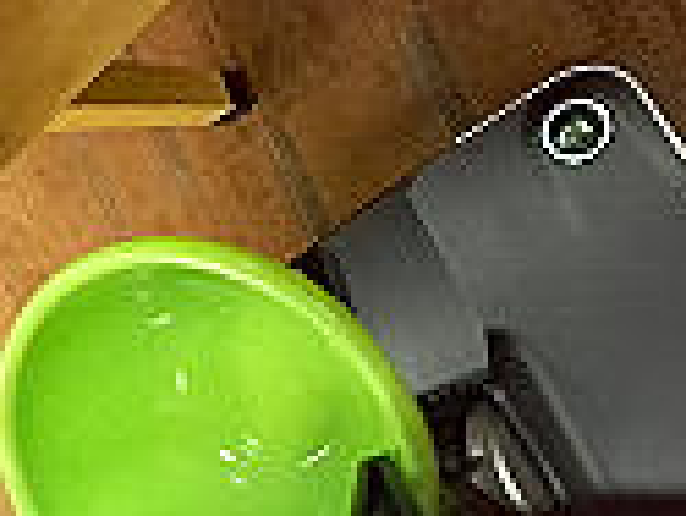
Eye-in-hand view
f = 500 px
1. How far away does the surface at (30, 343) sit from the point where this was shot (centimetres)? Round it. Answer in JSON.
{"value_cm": 14}
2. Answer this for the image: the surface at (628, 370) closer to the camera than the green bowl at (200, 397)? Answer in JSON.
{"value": false}
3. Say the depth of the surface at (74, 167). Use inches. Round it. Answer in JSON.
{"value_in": 52}
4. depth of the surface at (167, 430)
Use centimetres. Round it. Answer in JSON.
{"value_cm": 17}
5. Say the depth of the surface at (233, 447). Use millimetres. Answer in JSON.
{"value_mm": 170}
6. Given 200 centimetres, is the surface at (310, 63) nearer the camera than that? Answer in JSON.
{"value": true}
